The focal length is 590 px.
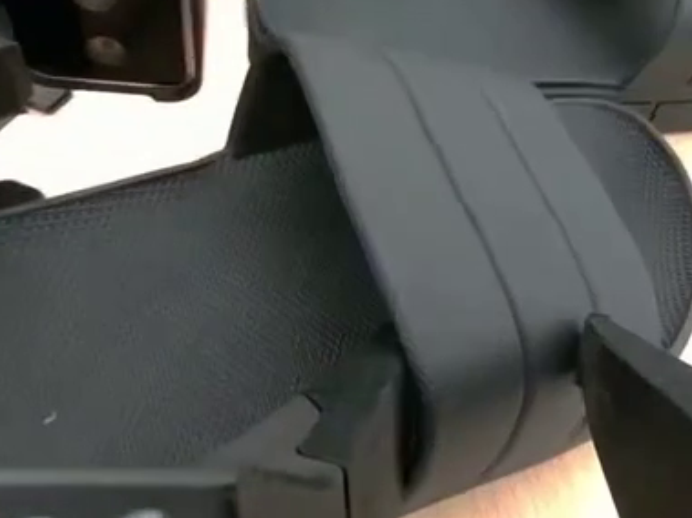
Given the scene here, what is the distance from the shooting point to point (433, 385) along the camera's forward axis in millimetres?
90

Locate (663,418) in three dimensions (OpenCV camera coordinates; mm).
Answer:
(39, 20, 68)

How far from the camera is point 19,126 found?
40.9 cm

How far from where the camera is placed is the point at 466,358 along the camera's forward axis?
0.307ft

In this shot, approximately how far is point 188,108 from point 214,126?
0.03 meters

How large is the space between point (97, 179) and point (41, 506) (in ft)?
1.23

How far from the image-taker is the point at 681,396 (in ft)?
0.22

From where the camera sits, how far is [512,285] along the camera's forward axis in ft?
0.34

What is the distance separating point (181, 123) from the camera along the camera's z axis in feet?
1.34

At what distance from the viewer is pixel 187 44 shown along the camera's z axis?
169 mm

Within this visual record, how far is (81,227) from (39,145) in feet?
0.96

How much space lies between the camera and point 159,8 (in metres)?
0.16

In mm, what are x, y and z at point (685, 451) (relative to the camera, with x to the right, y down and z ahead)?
(39, 22, 63)

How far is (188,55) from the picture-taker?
17.2 cm

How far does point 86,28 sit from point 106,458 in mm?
108

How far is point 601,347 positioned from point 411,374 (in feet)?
0.10

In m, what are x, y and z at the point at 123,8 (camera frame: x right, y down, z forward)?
(-0.056, -0.064, 0.158)
